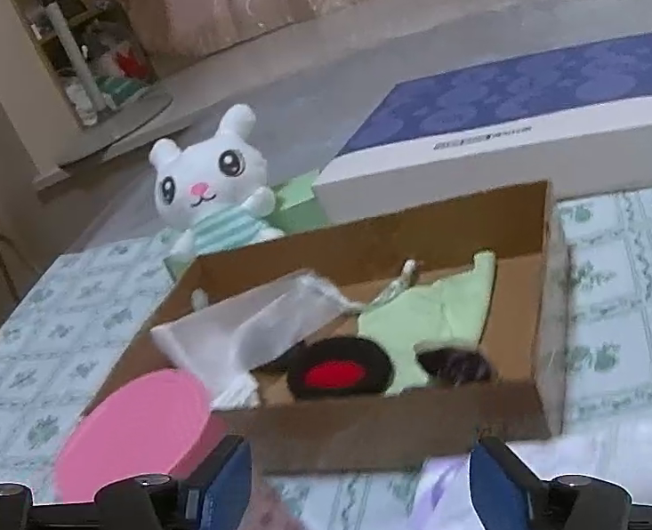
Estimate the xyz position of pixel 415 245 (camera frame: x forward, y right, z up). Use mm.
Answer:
(550, 74, 16)

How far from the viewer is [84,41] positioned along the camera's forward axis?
2107 millimetres

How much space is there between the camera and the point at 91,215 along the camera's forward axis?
186.4 cm

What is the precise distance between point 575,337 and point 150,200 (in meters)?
0.792

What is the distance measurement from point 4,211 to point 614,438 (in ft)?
6.071

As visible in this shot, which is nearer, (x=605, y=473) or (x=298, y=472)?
(x=605, y=473)

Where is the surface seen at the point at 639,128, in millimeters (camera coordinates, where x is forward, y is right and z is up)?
(499, 257, 115)

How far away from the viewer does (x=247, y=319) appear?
0.553 meters

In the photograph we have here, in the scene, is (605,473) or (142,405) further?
(142,405)

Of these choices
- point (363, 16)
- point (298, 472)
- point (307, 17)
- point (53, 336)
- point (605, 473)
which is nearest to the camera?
point (605, 473)

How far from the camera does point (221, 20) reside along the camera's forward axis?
224.9 centimetres

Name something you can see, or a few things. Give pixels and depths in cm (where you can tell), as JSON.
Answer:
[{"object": "green cloth", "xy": [434, 312], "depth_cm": 49.7}, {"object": "white plush bunny", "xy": [206, 193], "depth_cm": 65.7}, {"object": "brown cardboard box", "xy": [388, 441], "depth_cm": 37.6}, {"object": "pink-lidded round tin", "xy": [158, 459]}, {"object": "sheer white pouch", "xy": [255, 331], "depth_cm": 54.2}]

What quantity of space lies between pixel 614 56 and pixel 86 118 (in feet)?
5.781

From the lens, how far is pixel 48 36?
1940 mm

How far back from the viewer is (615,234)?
490 mm

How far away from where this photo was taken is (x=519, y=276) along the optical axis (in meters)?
0.501

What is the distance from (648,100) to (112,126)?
1.627 meters

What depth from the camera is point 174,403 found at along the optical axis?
316 millimetres
